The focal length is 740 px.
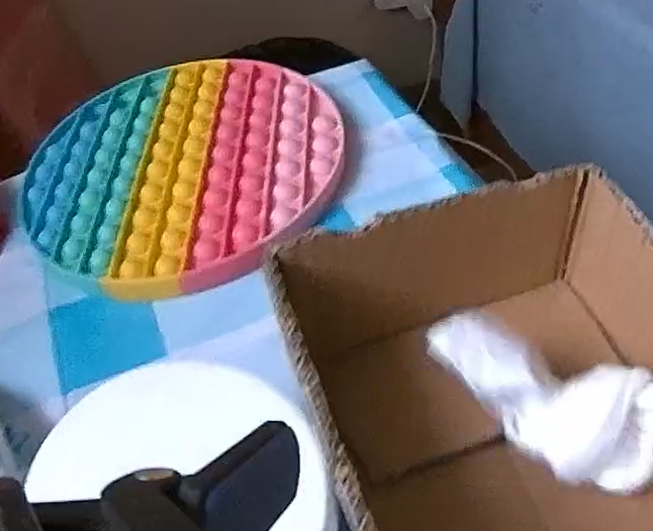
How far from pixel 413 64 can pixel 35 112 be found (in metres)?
0.723

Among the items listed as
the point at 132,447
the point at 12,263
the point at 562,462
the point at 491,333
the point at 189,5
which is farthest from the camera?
the point at 189,5

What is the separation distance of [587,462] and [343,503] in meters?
0.091

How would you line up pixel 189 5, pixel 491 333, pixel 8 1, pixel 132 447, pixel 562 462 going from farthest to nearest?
pixel 189 5
pixel 8 1
pixel 491 333
pixel 562 462
pixel 132 447

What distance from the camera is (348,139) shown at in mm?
430

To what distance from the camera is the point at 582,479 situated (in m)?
0.240

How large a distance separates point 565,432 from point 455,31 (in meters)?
0.913

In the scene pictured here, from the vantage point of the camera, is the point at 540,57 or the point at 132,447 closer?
the point at 132,447

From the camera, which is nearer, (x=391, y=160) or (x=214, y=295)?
(x=214, y=295)

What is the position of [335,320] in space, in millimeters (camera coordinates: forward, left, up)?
(289, -3, -21)

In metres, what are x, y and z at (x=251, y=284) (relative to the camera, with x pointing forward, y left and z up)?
(0.359, 0.037, -0.009)

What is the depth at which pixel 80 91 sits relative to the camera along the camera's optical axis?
100.8cm

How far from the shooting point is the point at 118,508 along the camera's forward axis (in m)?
0.091

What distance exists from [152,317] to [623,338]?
21.6 centimetres

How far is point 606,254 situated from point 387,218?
93 mm

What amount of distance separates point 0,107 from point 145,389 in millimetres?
584

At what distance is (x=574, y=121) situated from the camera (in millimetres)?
857

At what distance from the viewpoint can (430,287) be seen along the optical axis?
0.297 meters

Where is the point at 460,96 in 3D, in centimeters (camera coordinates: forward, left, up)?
(110.3, -20.1, 26.0)

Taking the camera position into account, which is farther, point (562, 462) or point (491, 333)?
point (491, 333)

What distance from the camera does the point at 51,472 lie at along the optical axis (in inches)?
8.41

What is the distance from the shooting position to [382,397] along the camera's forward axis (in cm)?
28.8

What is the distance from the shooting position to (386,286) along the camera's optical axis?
28.8cm
